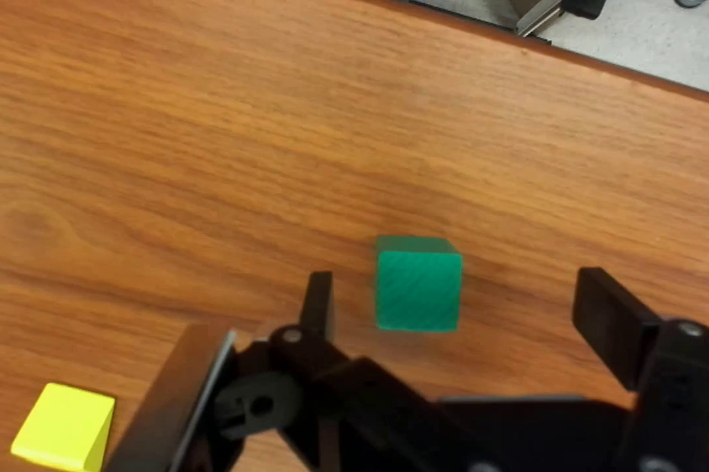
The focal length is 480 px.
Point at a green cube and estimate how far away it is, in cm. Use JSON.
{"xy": [418, 261], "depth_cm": 17.0}
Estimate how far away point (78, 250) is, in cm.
20.2
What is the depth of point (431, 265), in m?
0.170
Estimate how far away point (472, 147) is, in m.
0.195
